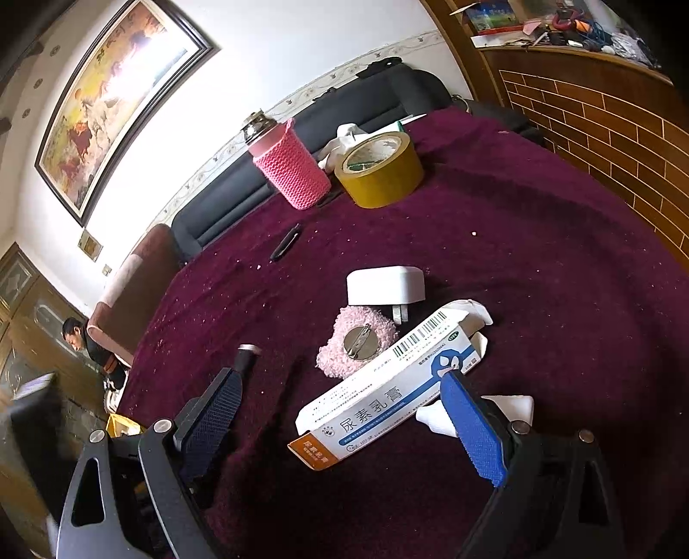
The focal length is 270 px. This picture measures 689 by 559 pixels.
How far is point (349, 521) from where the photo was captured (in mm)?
116

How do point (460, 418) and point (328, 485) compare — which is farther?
point (328, 485)

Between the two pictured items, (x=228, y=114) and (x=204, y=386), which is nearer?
(x=204, y=386)

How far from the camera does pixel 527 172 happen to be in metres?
0.19

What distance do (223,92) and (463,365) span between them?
1.72m

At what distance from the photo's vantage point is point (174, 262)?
157.9 cm

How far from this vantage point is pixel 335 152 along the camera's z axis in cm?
38.6

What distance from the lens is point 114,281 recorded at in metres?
1.14

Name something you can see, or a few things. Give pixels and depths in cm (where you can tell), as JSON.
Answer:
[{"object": "yellow tape roll", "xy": [380, 170], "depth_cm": 26.3}, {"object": "pink fuzzy brooch", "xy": [358, 339], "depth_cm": 16.9}, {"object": "white charger plug", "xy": [384, 287], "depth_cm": 17.1}, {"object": "wooden brick-pattern counter", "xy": [603, 112]}, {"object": "white tube", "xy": [434, 419], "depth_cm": 12.3}, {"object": "black pen", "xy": [286, 242], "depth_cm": 36.0}]

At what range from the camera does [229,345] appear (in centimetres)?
29.7

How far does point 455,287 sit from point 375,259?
0.292 ft

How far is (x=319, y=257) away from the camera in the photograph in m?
0.30

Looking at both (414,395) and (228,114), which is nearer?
(414,395)

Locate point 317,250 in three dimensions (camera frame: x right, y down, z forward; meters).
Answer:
(-0.028, -0.056, 0.315)

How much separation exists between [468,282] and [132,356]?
1.62m

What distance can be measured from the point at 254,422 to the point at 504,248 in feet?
0.82

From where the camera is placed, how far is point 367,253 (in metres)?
0.26

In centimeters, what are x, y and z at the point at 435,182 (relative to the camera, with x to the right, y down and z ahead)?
(10.8, -13.2, 27.0)
